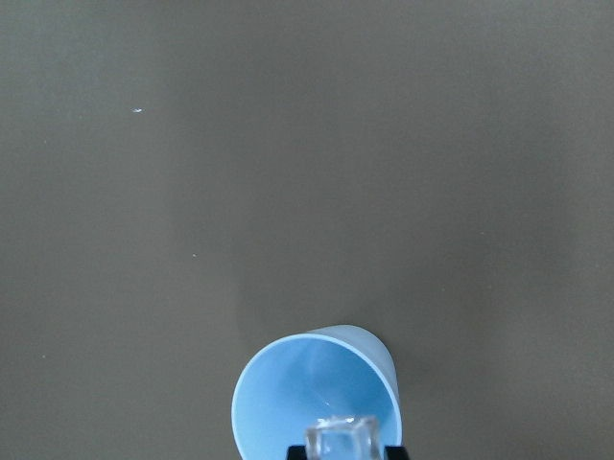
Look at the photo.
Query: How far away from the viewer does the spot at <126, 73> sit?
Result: around 330 mm
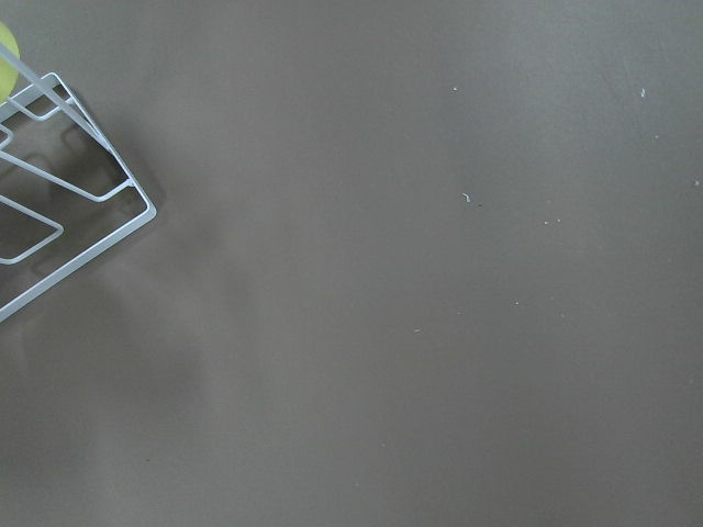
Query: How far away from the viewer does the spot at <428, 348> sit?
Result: around 361 mm
